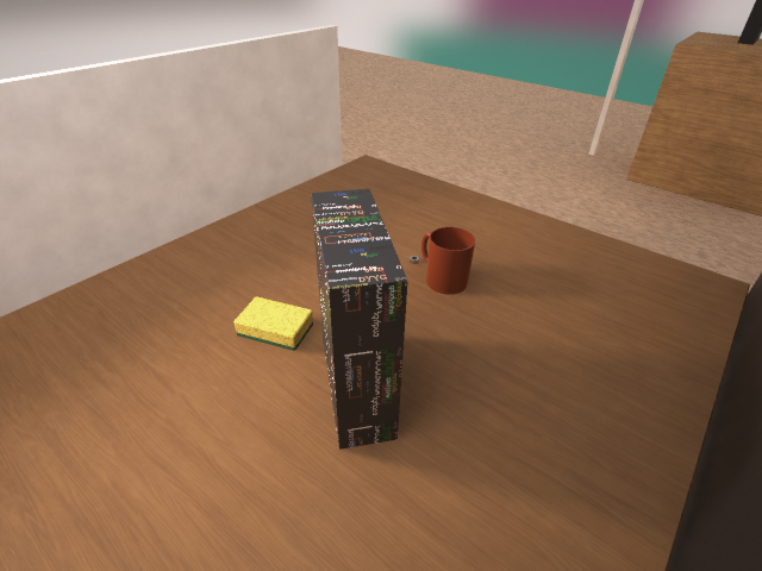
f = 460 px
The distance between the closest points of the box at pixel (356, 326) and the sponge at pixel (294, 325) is 2.9 cm.
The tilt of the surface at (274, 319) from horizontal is 0 deg.
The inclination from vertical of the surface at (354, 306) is 0 deg.
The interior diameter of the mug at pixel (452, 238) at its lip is 7.2 cm.
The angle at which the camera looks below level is 38 deg.
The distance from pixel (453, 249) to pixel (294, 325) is 31.6 cm.
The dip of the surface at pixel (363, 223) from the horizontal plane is 0 deg.
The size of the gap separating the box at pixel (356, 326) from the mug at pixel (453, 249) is 15.5 cm.
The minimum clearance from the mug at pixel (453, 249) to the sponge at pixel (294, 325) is 21.5 cm.
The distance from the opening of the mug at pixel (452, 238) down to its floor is 8.7 cm.
